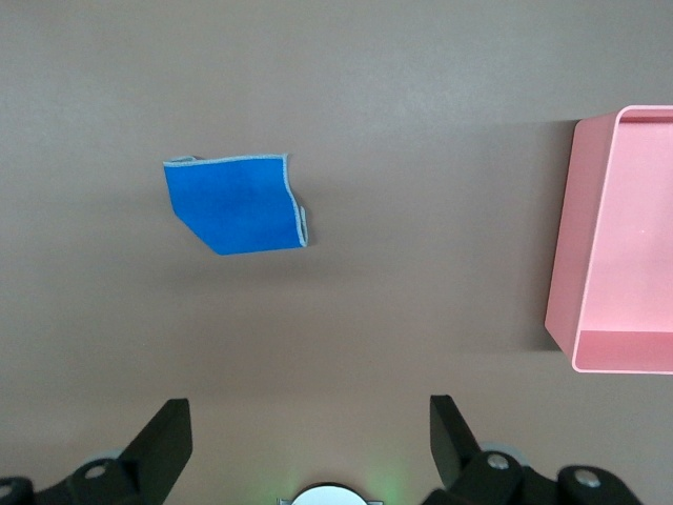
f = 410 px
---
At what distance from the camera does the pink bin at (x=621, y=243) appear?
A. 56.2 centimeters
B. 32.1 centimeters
A
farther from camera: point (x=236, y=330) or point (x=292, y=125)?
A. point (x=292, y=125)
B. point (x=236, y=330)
B
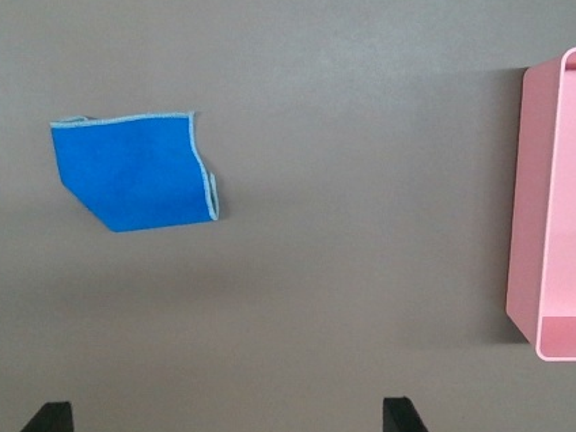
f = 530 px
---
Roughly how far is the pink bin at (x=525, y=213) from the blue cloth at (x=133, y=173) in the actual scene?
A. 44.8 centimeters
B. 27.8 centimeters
A
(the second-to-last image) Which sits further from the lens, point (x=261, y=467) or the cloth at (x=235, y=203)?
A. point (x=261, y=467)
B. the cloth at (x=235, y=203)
A
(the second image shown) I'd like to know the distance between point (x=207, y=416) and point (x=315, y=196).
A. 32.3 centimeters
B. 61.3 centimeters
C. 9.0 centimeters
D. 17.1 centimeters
A
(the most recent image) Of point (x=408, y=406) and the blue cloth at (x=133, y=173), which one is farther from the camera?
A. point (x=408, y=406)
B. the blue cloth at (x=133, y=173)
B
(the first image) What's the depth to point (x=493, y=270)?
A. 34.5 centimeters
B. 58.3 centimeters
B
